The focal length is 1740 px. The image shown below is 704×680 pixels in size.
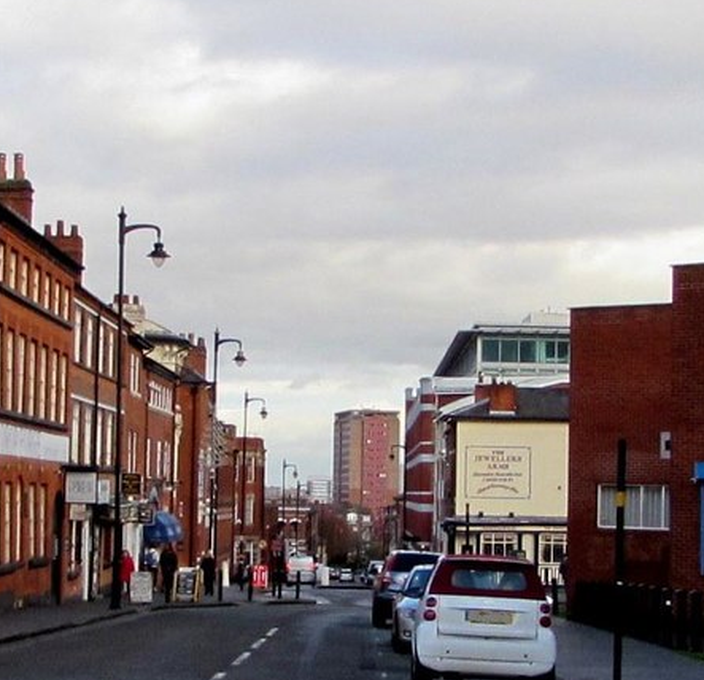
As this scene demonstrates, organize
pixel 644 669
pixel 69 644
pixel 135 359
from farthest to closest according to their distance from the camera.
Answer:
pixel 135 359, pixel 69 644, pixel 644 669

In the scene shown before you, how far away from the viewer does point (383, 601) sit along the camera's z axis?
130ft

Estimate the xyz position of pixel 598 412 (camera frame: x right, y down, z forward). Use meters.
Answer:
(6.50, 1.91, 46.06)

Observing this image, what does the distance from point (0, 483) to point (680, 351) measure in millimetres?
17350

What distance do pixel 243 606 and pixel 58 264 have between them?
14.0 metres

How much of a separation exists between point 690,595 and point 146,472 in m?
44.9

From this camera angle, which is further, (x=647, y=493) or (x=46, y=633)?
(x=647, y=493)

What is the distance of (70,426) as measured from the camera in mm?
54650

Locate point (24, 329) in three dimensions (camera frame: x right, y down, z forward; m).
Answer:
(-8.72, -0.28, 46.21)

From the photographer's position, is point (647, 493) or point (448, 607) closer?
point (448, 607)

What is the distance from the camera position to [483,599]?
69.6 feet

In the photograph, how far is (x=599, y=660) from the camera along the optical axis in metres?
28.0

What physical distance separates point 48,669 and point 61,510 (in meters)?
29.3

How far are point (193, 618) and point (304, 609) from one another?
12.2 m

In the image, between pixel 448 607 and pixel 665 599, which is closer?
pixel 448 607

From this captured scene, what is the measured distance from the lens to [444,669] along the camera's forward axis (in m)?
21.1

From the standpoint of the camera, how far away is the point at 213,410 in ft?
232

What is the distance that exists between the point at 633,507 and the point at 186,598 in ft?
60.3

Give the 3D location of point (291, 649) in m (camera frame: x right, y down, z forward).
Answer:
(-1.05, 5.35, 30.08)

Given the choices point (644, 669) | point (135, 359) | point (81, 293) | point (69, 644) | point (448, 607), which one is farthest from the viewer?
point (135, 359)

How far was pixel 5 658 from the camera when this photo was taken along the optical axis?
26.1 metres

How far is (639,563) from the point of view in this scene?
46.2 meters

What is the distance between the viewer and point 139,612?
48038 millimetres
